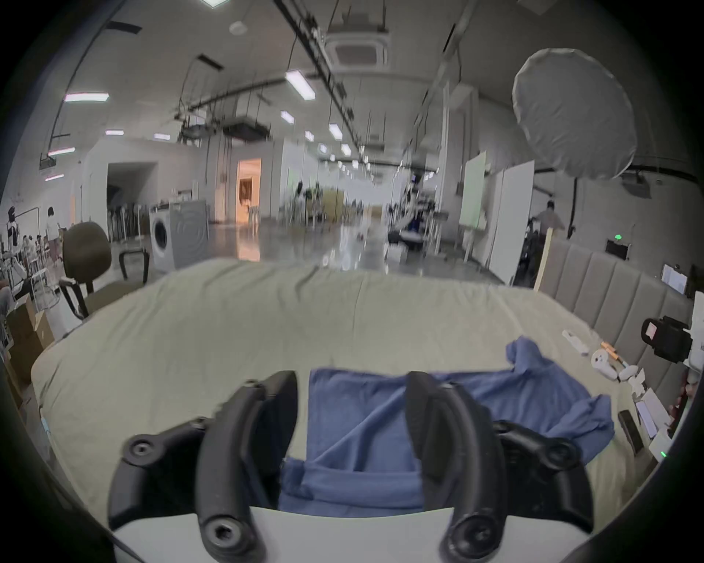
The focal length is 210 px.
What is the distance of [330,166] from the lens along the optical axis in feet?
22.525

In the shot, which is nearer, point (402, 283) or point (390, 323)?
point (390, 323)

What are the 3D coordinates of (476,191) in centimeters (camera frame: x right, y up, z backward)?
(239.3, 175.7, -334.6)

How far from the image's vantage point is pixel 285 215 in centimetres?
649.0

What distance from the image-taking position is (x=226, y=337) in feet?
1.409

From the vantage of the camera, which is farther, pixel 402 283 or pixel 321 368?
pixel 402 283

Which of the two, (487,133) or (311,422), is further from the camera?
(487,133)

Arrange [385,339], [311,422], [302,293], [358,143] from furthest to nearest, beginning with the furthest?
[358,143], [302,293], [385,339], [311,422]

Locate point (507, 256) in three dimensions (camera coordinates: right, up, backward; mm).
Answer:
(2272, 389, -2510)

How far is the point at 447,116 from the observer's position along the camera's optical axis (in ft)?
14.313

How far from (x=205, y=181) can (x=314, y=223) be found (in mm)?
4445

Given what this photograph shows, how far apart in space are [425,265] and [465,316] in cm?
263.7

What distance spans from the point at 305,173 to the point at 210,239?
4496 mm

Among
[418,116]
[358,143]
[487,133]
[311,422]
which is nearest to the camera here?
[311,422]

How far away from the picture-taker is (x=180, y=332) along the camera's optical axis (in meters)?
0.403

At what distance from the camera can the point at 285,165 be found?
6193 mm

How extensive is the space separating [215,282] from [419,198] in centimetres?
386.5

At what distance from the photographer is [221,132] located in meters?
5.044

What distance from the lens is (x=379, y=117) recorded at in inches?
228.36

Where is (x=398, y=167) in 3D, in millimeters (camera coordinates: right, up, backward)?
(1604, 4028, -6483)

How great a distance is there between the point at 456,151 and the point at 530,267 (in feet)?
12.111

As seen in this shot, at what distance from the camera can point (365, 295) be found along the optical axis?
2.384 ft

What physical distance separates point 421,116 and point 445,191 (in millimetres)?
3119
